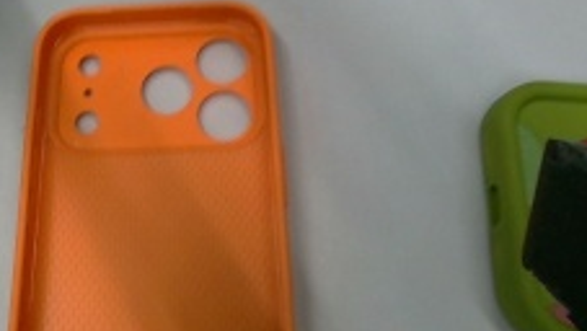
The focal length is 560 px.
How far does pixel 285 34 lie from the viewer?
0.190 metres

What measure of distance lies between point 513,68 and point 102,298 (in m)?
0.147

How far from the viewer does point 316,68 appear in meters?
0.187

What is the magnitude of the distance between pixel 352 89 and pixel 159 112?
63 millimetres

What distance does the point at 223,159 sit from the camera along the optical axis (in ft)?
0.568

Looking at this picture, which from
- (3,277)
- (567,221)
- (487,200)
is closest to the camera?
(567,221)

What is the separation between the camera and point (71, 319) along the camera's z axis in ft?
0.510

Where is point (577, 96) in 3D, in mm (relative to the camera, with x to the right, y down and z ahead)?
(82, -21, 179)

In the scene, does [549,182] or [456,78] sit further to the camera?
[456,78]

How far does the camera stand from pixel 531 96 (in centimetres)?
17.8

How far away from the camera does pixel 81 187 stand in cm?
16.6

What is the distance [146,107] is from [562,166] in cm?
12.3

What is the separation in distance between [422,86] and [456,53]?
0.017 meters

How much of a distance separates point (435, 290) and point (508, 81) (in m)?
0.072

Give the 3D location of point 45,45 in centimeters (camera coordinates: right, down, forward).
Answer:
(-8.2, -4.0, 17.4)

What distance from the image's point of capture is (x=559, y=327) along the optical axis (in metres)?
0.159

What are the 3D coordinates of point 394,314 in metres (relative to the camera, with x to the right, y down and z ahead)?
(0.026, 0.040, 0.166)

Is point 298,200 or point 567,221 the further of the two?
point 298,200

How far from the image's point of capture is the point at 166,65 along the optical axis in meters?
0.181

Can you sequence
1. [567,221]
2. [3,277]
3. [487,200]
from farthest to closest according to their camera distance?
[487,200]
[3,277]
[567,221]

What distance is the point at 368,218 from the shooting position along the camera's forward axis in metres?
0.174

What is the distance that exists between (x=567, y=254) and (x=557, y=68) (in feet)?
0.395
